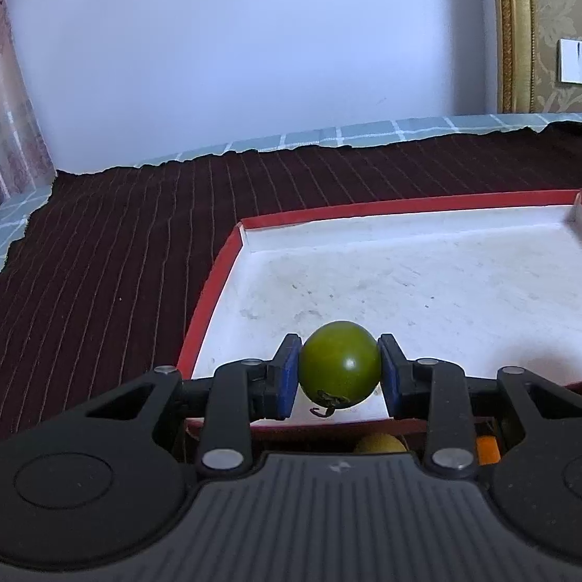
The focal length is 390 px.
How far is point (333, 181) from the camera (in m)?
0.446
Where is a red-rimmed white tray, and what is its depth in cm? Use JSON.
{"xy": [536, 280], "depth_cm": 27.2}
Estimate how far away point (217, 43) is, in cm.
75.7
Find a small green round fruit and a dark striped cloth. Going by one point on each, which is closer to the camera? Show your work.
Small green round fruit: at (341, 358), depth ≈ 12.5 cm
Dark striped cloth: at (90, 302), depth ≈ 31.0 cm
Compare the depths: 12.5 < 31.0
Closer to the camera: small green round fruit
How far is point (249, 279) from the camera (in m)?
0.309
